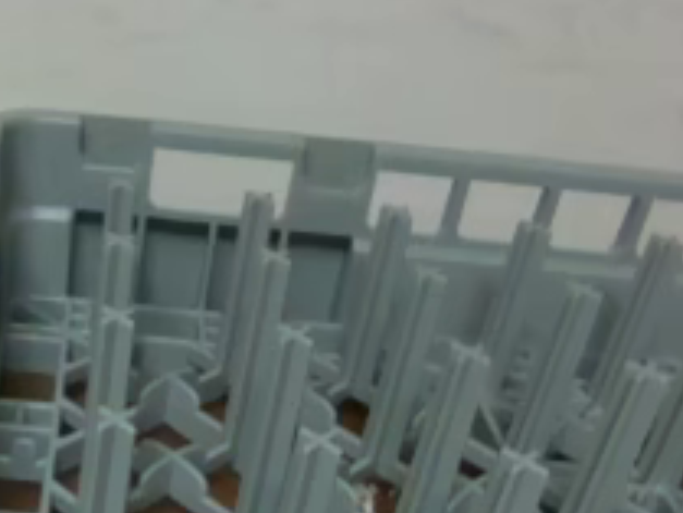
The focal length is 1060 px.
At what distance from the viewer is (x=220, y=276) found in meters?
0.474

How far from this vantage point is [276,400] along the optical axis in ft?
1.129

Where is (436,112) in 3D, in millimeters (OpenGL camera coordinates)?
(47, 77, -620)

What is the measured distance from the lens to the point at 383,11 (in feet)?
1.942

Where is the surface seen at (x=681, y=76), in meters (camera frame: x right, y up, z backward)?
(0.172, 0.093, -0.632)

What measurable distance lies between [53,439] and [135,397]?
54 mm

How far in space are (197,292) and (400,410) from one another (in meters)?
0.110

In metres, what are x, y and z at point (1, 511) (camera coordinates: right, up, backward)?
(-0.114, -0.086, -0.341)

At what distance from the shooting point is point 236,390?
0.408 meters

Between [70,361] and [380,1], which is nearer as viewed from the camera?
[70,361]

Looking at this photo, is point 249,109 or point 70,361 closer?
point 70,361

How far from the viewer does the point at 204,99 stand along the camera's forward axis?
59.6cm

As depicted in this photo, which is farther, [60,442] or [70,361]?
[70,361]

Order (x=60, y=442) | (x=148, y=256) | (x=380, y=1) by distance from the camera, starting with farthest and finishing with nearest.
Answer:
(x=380, y=1) > (x=148, y=256) > (x=60, y=442)

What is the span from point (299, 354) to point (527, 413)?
14.5cm

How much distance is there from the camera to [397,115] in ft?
2.025

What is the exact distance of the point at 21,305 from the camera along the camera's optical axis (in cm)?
44.9

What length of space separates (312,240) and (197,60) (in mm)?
166

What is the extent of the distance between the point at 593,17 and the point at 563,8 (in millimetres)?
16

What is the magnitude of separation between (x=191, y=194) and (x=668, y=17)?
0.265m

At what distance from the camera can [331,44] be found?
0.595m

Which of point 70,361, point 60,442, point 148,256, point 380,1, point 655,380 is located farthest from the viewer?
point 380,1

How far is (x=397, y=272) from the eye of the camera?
459mm
